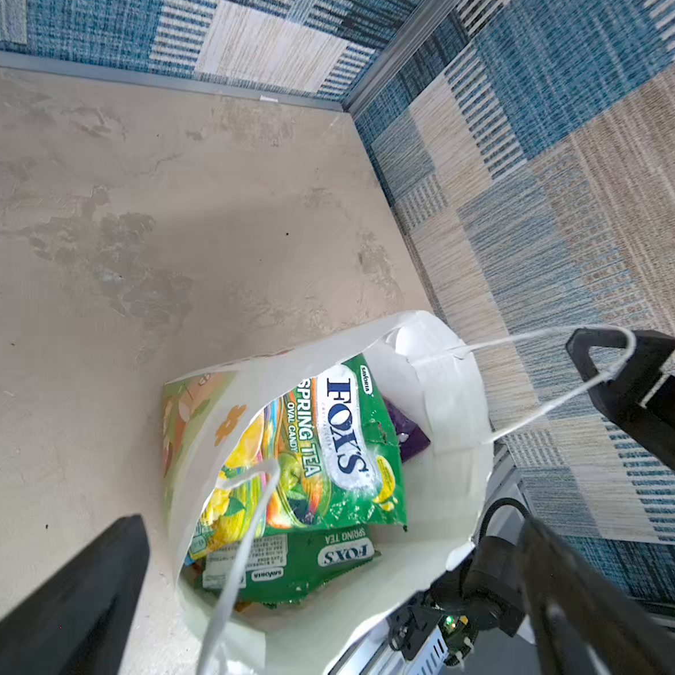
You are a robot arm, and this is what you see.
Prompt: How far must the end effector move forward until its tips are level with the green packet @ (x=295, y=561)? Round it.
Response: The gripper's remaining advance to be level with the green packet @ (x=295, y=561) is 11 centimeters.

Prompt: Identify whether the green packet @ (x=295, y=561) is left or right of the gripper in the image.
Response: To reach the green packet @ (x=295, y=561), the hand has to go left.

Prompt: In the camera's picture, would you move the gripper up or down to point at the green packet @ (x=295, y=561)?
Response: Aiming the end effector at the green packet @ (x=295, y=561) requires, in the camera image, a move down.

